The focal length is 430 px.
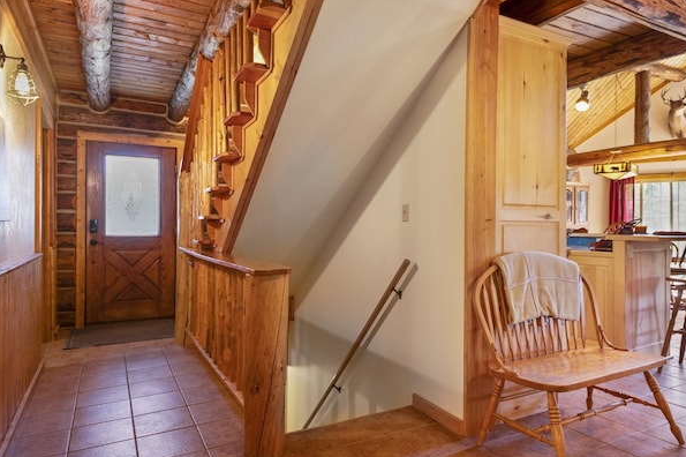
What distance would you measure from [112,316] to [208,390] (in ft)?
9.36

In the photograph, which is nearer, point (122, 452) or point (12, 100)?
point (122, 452)

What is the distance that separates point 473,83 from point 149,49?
2905mm

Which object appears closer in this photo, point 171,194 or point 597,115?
point 171,194

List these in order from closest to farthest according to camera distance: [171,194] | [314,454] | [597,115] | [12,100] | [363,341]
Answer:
[314,454] → [12,100] → [363,341] → [171,194] → [597,115]

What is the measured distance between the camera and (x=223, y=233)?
3.39 metres

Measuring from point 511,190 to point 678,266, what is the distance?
4.56m

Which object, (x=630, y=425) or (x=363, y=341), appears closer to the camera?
(x=630, y=425)

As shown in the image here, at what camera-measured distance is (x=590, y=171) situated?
416 inches

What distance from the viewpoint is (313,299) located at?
405cm

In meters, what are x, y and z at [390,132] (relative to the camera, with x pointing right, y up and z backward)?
(0.31, 0.63, -2.77)

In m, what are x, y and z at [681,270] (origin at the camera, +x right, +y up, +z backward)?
(3.63, -0.45, -4.53)

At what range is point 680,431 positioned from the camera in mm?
2213

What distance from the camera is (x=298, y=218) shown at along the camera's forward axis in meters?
3.33

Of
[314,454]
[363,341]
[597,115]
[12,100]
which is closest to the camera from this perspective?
[314,454]

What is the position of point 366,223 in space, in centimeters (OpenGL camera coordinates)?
(17, 4, -318)

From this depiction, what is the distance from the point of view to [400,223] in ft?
9.11

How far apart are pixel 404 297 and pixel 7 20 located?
9.12 ft

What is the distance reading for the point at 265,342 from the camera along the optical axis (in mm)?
2010

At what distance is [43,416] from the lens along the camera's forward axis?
2.45 meters

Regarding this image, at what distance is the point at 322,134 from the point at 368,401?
198 centimetres

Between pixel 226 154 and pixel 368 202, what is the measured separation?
3.47ft

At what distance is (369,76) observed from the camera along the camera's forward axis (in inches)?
93.6
